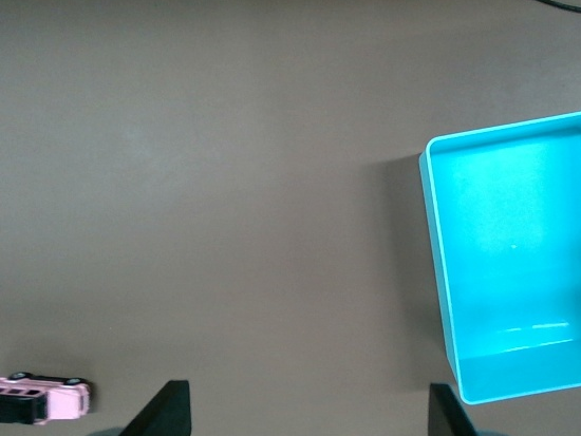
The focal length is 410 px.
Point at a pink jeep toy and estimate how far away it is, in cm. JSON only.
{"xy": [32, 399], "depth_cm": 53.6}
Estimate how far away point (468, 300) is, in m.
0.582
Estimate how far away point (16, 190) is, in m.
0.562
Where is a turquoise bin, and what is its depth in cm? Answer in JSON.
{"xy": [539, 204], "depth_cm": 56.1}
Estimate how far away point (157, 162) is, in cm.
55.5
